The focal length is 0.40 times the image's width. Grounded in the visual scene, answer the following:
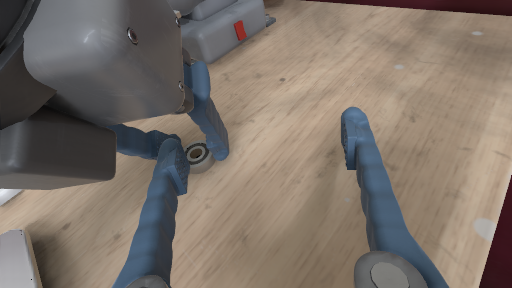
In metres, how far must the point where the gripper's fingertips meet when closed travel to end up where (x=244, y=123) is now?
0.077

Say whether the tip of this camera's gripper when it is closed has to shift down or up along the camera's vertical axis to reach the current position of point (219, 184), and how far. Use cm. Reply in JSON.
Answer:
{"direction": "down", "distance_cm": 4.1}

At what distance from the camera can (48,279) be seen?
0.567 ft

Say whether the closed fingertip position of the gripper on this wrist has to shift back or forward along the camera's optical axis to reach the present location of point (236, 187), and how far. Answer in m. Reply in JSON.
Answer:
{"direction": "forward", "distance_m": 0.019}

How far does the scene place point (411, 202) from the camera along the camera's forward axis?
16.0 cm

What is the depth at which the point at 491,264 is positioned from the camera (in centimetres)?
62.3

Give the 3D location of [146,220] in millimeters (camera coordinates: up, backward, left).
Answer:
(-37, -105, 53)

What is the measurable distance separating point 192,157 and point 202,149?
1.5cm

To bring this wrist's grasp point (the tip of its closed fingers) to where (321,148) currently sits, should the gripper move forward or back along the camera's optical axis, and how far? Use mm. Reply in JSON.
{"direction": "forward", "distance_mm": 30}

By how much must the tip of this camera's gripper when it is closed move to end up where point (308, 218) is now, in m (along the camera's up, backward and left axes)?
(-0.060, 0.011, -0.037)

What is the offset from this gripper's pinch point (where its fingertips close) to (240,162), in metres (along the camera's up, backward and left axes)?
(-0.021, -0.037, 0.019)

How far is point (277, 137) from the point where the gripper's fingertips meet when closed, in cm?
5.2

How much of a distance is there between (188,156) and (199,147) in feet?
0.046

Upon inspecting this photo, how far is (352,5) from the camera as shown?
403 mm

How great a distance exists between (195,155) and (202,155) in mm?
17

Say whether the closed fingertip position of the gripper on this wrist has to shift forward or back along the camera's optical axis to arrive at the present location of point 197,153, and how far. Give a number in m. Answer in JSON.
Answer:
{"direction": "forward", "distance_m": 0.050}

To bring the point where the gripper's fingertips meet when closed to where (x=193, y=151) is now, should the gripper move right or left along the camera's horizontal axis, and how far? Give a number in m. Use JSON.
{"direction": "left", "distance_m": 0.068}

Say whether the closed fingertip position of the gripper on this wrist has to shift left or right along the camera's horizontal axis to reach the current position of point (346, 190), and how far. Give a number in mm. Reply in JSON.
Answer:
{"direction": "right", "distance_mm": 69}

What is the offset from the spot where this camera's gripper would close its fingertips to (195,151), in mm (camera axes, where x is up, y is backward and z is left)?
(-11, -47, 66)

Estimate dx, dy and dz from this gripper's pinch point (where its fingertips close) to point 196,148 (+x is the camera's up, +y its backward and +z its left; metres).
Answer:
(-0.008, -0.045, 0.064)
